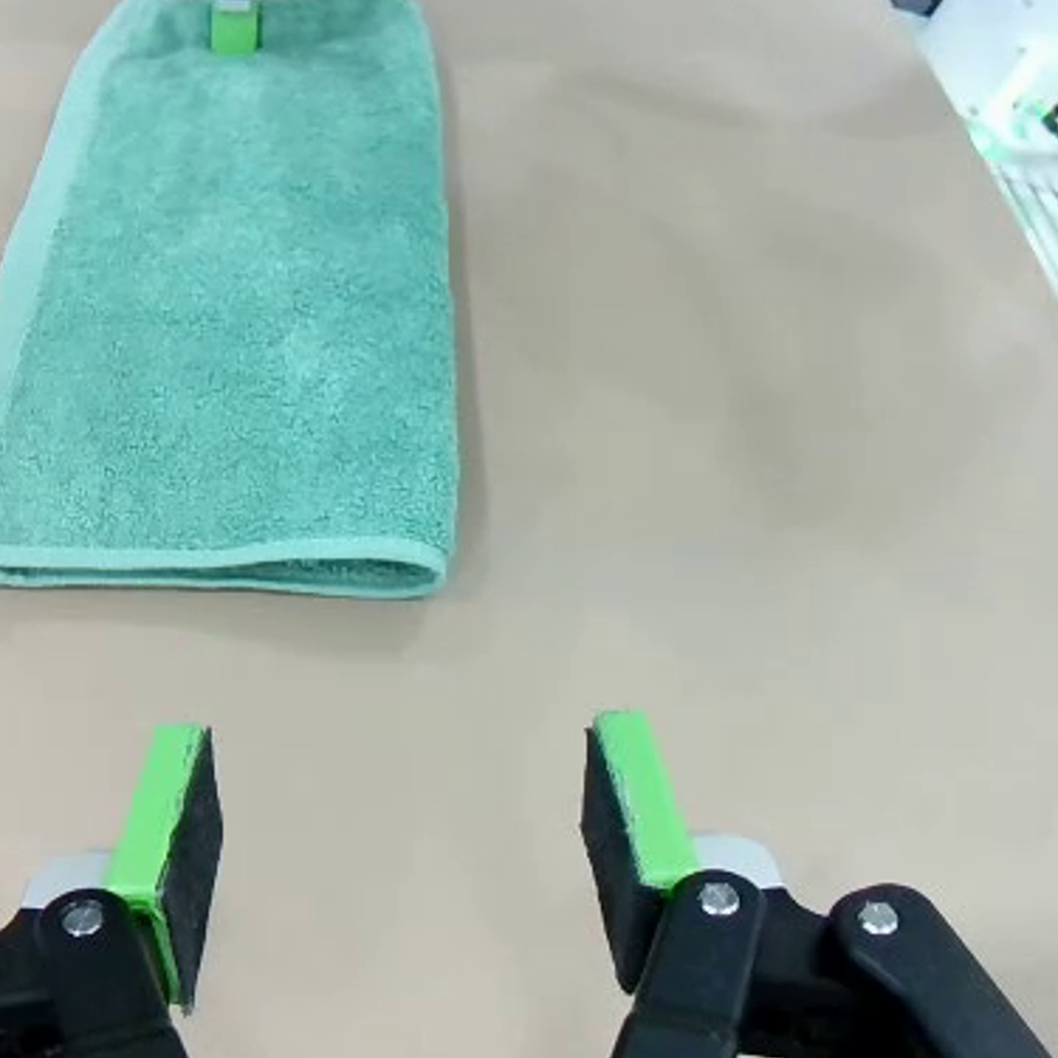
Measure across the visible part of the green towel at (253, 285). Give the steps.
Real size: about 17.9 cm
Endpoints: (2, 276), (451, 293)
Size in the image = sqrt((451 - 2)^2 + (293 - 276)^2) = 449 px
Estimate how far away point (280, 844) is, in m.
0.282
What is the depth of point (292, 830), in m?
0.284
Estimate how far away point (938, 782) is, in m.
0.309
